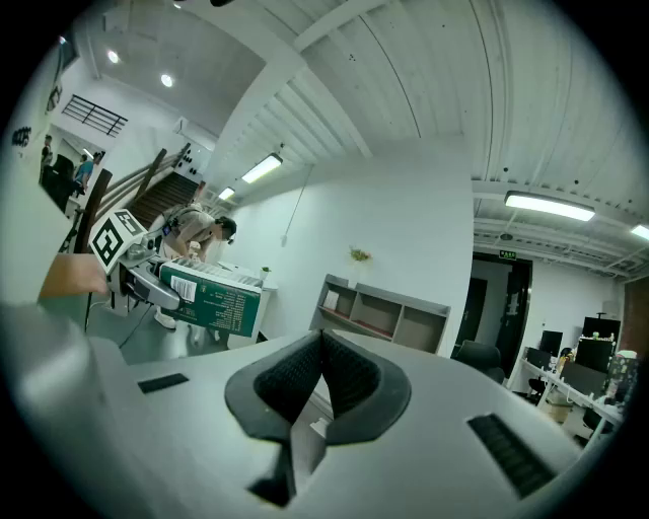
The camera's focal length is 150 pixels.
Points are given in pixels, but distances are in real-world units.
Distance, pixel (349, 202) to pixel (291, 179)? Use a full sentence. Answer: The 3D distance between pixel (349, 202) and pixel (291, 179) comes to 1.64m.
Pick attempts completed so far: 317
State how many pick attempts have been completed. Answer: 317 pick attempts have been completed.
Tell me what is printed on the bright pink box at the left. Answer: The box at the left is green rather than pink, and it has a white label and pale printing on it.
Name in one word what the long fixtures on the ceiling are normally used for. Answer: Lighting
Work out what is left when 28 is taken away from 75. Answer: Taking 28 away from 75 leaves 47.
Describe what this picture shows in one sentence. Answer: A fisheye view from a gripper shows a white-walled room with a green box at the left, a person bending over behind it, a grey shelf unit by the wall and desks with monitors at the right.
